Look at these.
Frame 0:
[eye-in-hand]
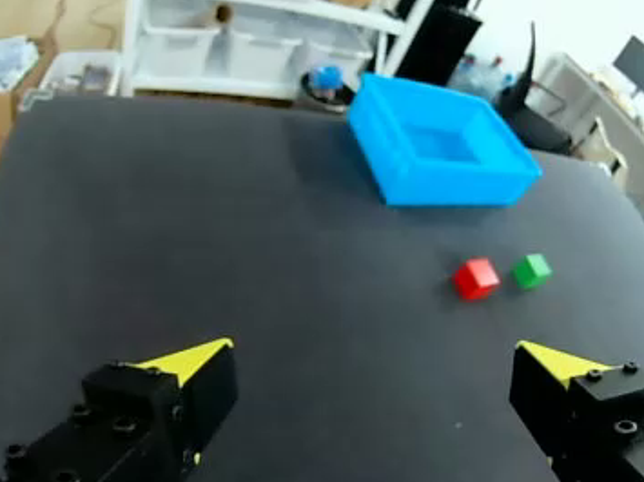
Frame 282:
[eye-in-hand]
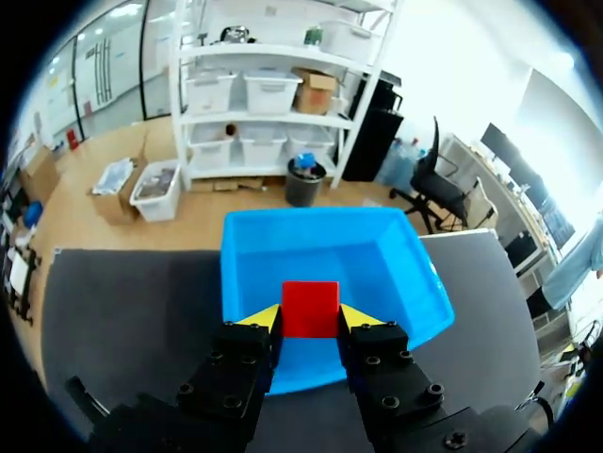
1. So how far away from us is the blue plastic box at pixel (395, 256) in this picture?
26.7 centimeters from the camera.
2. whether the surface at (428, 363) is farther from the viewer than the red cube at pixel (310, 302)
Yes
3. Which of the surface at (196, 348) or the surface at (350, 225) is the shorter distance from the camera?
Pretty sure it's the surface at (196, 348).
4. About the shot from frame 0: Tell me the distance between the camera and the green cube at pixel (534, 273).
Maybe 39.2 centimeters.
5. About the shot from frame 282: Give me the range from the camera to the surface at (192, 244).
It's 101.1 centimeters away.
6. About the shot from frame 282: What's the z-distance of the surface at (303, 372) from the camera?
Estimated at 16.9 centimeters.
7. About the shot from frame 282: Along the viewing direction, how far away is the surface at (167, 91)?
Looks like 180.6 centimeters.
